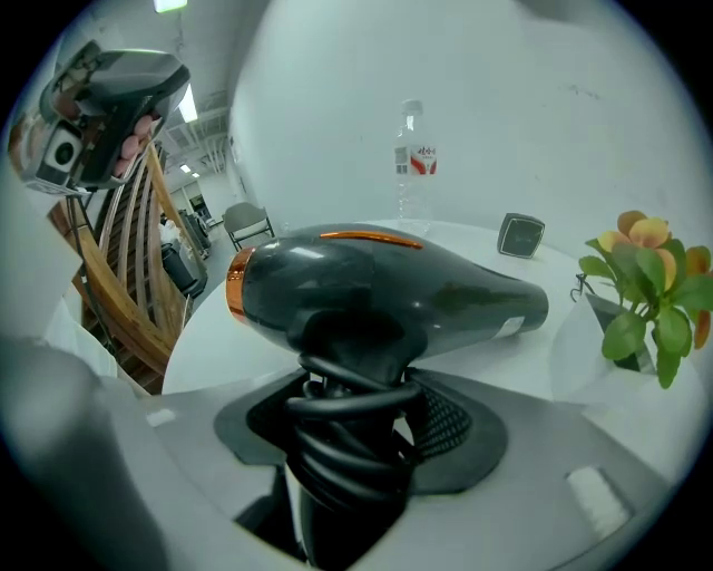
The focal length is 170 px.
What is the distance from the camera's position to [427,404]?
0.233 feet

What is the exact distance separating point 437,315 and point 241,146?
285.4 cm

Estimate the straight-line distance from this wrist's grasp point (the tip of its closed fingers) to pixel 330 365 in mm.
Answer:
30

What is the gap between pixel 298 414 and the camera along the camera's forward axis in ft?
0.215

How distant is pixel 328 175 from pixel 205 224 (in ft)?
13.768

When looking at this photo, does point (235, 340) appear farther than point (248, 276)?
Yes

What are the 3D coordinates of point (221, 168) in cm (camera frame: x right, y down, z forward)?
(-310.6, -262.2, 280.7)

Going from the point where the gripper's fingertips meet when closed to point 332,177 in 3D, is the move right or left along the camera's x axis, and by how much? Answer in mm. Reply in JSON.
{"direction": "left", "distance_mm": 99}

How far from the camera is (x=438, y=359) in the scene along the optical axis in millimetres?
130

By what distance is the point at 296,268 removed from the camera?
76 mm

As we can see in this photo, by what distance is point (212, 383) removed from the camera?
129mm

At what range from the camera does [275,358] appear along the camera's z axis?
15.0 centimetres

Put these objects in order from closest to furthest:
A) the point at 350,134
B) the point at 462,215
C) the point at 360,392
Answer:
the point at 360,392
the point at 462,215
the point at 350,134

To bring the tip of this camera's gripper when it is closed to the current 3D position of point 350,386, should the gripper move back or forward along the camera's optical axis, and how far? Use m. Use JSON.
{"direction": "back", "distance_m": 0.030}

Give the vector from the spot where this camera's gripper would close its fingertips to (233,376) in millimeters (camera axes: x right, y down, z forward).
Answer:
(-117, 42, 29)

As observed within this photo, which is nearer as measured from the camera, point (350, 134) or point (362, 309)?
point (362, 309)

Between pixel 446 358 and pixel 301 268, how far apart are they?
0.449ft

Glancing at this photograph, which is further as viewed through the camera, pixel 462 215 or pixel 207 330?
pixel 462 215

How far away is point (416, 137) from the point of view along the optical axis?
196mm

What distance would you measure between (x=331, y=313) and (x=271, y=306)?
0.102 ft

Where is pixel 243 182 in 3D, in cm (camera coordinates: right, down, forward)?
(-201.9, -180.2, 242.3)

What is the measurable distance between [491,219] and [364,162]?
43.8 centimetres

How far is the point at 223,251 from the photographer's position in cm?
261.7

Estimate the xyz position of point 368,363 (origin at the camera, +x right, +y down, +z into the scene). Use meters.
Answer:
(0.006, 0.043, 0.084)

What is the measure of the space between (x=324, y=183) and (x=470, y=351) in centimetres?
87.1

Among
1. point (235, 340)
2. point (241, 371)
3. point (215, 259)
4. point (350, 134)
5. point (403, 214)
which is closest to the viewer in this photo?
point (241, 371)

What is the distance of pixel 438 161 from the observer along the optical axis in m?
0.332
